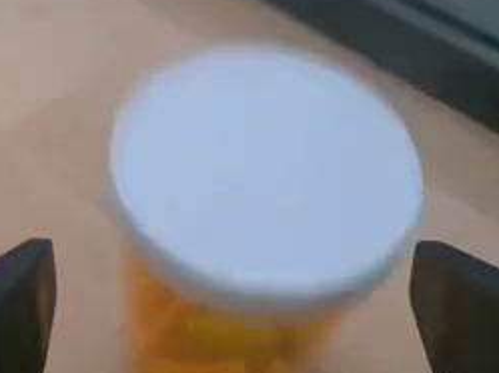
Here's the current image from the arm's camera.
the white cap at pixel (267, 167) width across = 4 centimeters
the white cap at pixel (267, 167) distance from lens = 9 centimeters
